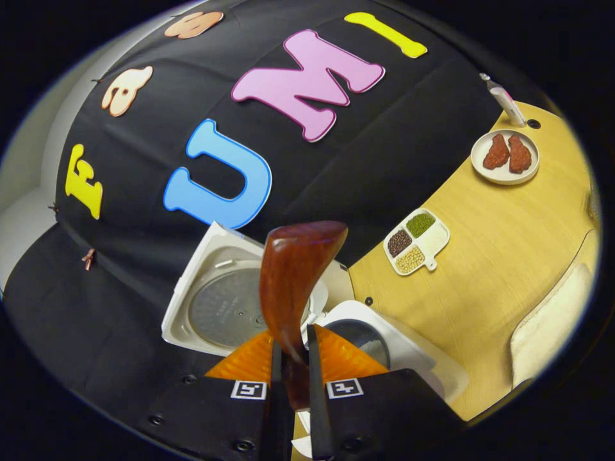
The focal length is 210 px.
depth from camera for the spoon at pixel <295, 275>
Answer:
83 millimetres
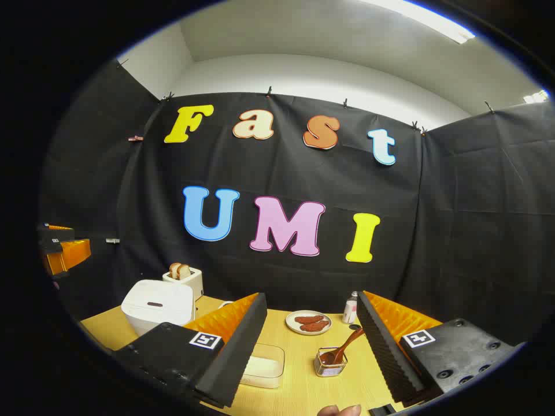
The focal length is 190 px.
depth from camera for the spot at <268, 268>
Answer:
907 millimetres
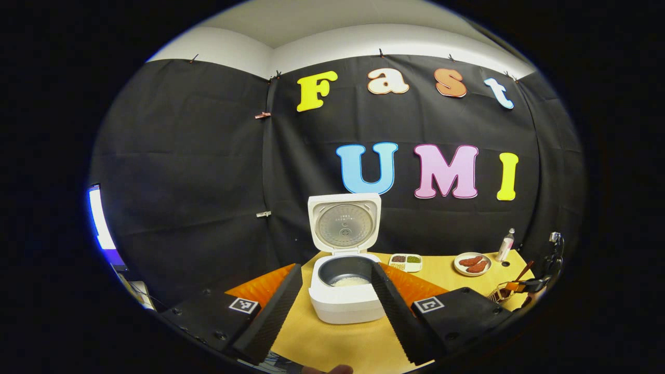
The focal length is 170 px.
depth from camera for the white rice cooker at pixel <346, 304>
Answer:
290 millimetres
